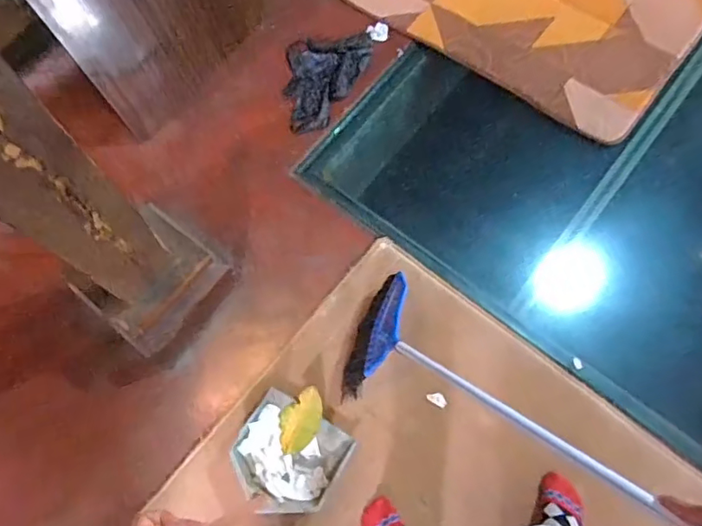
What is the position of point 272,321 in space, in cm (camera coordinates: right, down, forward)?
(-20.1, 14.9, 136.3)

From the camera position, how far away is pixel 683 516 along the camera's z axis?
582 millimetres

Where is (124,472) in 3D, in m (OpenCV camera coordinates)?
(-0.555, 0.514, 1.285)

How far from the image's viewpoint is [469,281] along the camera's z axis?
147.0 cm

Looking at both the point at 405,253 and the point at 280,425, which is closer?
the point at 280,425

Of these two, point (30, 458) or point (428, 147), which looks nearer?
point (30, 458)

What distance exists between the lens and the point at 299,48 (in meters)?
1.64

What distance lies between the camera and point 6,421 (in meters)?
1.33

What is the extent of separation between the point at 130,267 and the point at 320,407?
1.838ft

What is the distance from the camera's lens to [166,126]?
60.86 inches

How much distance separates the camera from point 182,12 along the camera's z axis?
4.785ft

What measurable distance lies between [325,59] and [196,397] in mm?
1031

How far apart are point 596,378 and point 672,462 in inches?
8.96

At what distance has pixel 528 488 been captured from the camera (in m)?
1.27

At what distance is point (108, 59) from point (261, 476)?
1.11 meters

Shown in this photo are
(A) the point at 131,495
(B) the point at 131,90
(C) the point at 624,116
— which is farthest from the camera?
(C) the point at 624,116

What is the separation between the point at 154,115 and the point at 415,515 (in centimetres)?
125.0

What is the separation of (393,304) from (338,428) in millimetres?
329

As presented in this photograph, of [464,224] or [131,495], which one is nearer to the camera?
[131,495]

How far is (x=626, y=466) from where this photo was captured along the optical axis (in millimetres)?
1267

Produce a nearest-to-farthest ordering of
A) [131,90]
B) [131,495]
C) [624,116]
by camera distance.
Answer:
[131,495] → [131,90] → [624,116]

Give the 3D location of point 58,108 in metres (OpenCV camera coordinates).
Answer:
(-0.811, -0.429, 1.443)

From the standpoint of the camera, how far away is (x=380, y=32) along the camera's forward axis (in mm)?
1670
